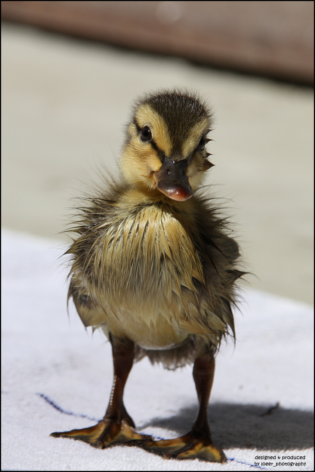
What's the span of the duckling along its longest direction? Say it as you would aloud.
thirteen centimetres
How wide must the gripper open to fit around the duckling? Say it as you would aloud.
six centimetres
